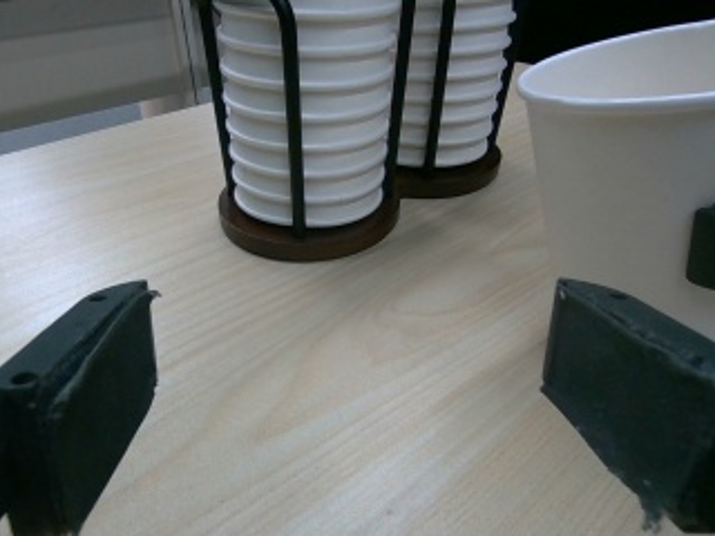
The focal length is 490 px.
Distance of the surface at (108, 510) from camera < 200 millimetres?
Yes.
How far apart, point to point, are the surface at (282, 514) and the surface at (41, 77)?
1558 millimetres.
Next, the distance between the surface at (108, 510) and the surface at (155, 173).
253 millimetres.
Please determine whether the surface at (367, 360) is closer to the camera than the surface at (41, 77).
Yes.
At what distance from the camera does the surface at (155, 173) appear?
340 millimetres.
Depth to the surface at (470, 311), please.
227 millimetres.
